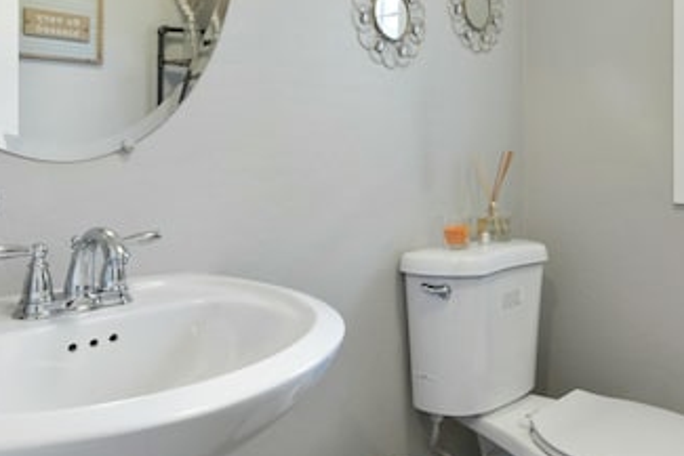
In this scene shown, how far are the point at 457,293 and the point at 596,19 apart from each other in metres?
0.92

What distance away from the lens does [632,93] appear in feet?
5.20

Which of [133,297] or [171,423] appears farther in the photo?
[133,297]

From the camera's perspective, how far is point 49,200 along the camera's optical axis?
1005 mm

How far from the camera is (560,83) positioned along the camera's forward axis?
1.75 metres

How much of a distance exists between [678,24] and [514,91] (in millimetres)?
504

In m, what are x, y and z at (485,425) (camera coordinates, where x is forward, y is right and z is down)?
(1.48, 0.35, 0.47)

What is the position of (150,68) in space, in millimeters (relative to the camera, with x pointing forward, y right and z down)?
(1094, -344, -294)

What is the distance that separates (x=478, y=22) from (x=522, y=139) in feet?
1.37

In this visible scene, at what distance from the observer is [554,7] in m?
1.74

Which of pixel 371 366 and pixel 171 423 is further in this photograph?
pixel 371 366

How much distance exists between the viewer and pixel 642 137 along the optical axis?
158cm

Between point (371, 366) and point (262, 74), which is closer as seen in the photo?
point (262, 74)

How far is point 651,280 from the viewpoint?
1.61 meters

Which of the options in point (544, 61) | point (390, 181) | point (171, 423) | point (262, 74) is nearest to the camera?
point (171, 423)

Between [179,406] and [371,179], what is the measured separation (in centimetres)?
92

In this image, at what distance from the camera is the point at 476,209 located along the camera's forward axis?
1.71 meters

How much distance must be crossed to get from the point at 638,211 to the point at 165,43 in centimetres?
130

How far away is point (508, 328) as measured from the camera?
1.52 m

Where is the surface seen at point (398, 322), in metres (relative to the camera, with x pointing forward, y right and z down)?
(1.54, 0.15, 0.23)

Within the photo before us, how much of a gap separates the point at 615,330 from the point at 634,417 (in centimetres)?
36

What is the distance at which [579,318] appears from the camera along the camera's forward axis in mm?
1776

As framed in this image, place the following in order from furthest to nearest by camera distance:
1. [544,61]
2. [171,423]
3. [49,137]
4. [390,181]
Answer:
[544,61], [390,181], [49,137], [171,423]
